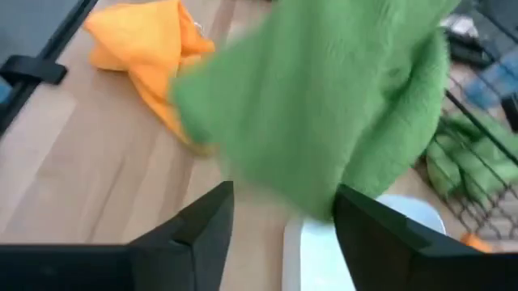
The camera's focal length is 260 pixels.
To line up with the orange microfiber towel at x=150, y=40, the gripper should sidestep left.
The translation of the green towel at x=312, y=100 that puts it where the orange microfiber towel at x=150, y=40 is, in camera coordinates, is 14 centimeters to the left, 10 centimeters up and 19 centimeters forward.
